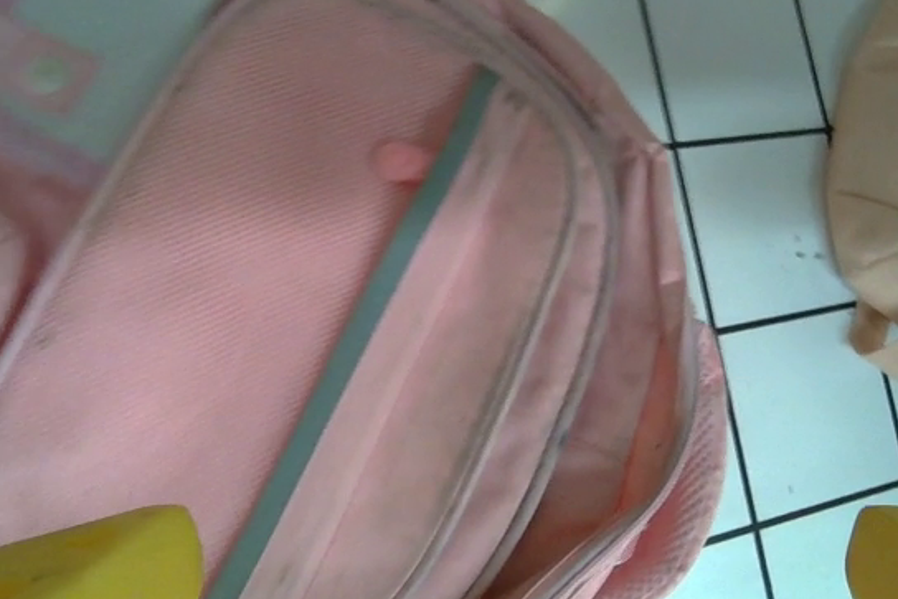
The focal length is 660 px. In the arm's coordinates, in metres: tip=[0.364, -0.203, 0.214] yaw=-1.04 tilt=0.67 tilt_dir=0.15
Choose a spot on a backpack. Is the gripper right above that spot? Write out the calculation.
Backpack: pixel (367, 297)
Spot straight below the gripper: (404, 459)
Gap right in the image ≈ -0.015 m
Gap up in the image ≈ 0.055 m
Image right, in the arm's axes = (cos(yaw), sin(yaw)) = (cos(-1.04), sin(-1.04)) = (0.506, -0.862)
Image up, in the arm's axes = (-sin(yaw), cos(yaw)) = (0.862, 0.506)
Move = gap right × image right + gap up × image up = -0.015 × (0.506, -0.862) + 0.055 × (0.862, 0.506) = (0.040, 0.041) m
Target = tip + move = (0.364, -0.203) + (0.040, 0.041) = (0.404, -0.162) m
Length of the move = √(0.040² + 0.041²) = 0.057 m
Lined up (within 0.02 m)? 0.057 ≥ 0.02, so no
